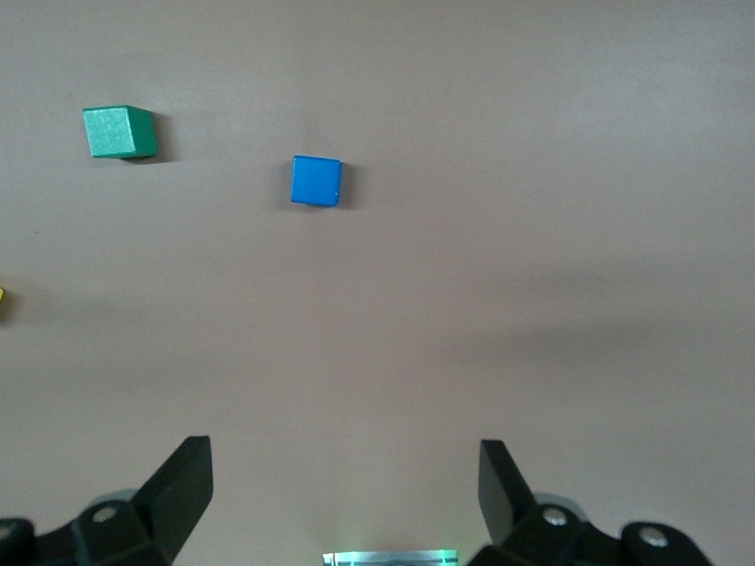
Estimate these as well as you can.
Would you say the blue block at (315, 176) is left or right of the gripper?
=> Left.
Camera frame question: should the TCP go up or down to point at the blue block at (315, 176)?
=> Up.
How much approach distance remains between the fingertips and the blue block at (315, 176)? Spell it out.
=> Thirty-four centimetres.
